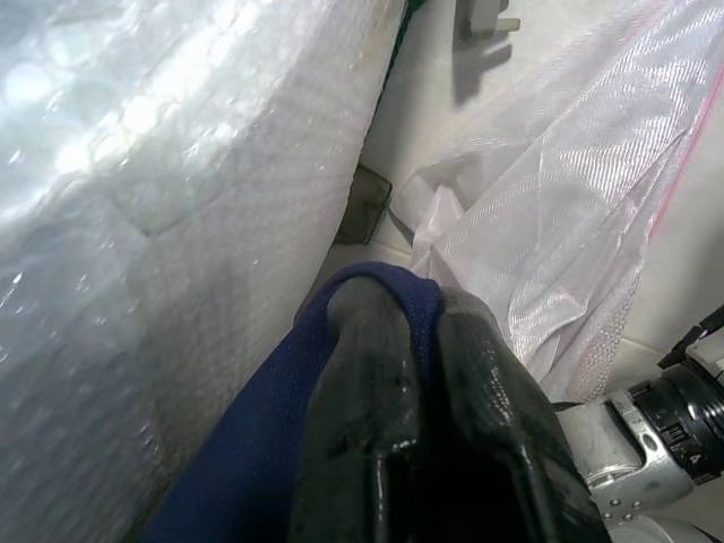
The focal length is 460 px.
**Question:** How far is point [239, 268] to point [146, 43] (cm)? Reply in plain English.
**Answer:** As the crow flies, point [239, 268] to point [146, 43] is 6.7 cm.

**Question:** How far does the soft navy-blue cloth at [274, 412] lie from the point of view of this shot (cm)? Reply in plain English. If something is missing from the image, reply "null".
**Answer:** From the viewpoint of this photo, the soft navy-blue cloth at [274, 412] is 10.7 cm away.

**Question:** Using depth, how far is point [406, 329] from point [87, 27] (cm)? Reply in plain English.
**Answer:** The vector from point [406, 329] to point [87, 27] has a length of 9.0 cm.

